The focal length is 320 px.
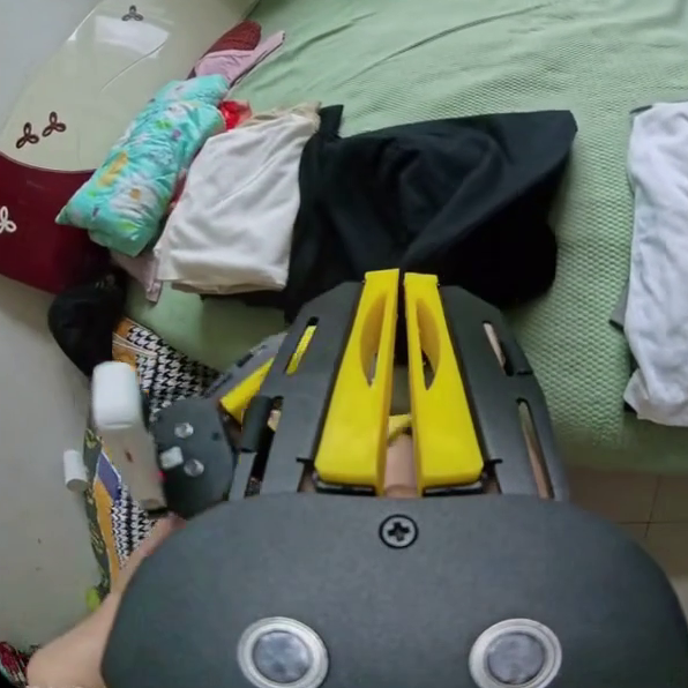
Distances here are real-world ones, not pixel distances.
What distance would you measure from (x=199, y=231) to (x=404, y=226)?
0.372 m

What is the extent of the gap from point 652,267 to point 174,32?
166.9 cm

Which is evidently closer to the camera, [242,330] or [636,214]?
[636,214]

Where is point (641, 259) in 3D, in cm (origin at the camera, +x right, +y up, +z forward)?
(32.1, 8.0, 24.6)

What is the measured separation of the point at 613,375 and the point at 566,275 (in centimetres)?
13.2

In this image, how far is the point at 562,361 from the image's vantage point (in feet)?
1.030

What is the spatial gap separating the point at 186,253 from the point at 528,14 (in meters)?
0.846

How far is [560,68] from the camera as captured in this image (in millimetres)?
322

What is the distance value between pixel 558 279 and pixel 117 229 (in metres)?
0.907

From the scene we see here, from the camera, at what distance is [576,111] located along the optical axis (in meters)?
0.309

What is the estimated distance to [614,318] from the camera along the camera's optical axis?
0.278 meters

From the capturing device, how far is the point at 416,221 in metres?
0.396

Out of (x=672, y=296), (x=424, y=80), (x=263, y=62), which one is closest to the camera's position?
(x=672, y=296)

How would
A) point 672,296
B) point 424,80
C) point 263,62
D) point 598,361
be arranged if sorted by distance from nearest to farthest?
point 672,296
point 598,361
point 424,80
point 263,62

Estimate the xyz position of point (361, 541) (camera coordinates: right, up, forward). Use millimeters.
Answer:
(2, -35, 52)

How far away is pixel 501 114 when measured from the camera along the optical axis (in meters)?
0.369

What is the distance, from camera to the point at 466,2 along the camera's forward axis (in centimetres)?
44.3

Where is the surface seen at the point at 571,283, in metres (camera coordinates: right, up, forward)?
(0.266, 0.063, 0.313)

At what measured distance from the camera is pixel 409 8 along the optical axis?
0.534 m

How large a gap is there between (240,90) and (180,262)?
0.754 meters

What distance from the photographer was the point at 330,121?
53.3 cm

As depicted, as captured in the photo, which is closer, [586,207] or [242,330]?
[586,207]
